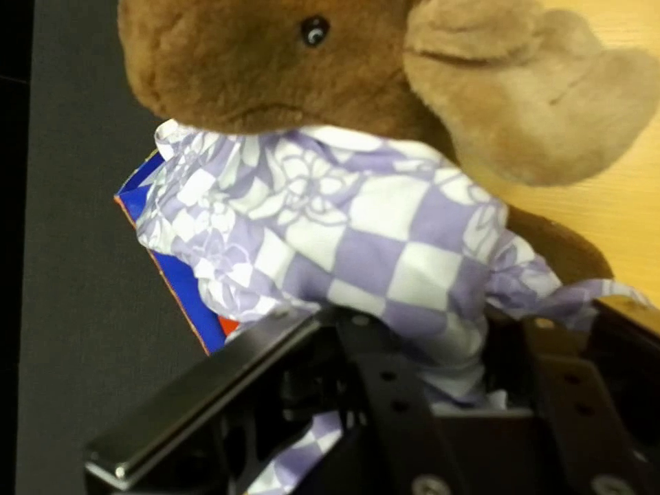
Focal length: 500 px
Q1. Tell me how much more distant the spot at (133, 283) is than the spot at (371, 277).
(A) 2.143 m (B) 1.421 m (C) 4.872 m (D) 3.231 m
A1. B

Q2. Going by depth from the camera, is the spot at (397, 457) the nearer one relative to the spot at (619, 196)?
(A) Yes (B) No
A2. A

Q3. Between the spot at (647, 260) and the spot at (152, 360), which is nearer the lens?
(A) the spot at (647, 260) (B) the spot at (152, 360)
A3. A

Q4. Estimate depth: the spot at (38, 37).
(A) 3.477 m (B) 1.630 m
A4. B

Q5. what's the real distance the spot at (152, 360) to the spot at (38, 37)
(A) 0.564 m (B) 2.215 m (C) 1.118 m (D) 4.387 m
A5. C

Q6. What's the 3D distance the spot at (133, 283) to the spot at (647, 260)?
(A) 1.431 m (B) 0.408 m (C) 0.764 m (D) 2.680 m
A6. A

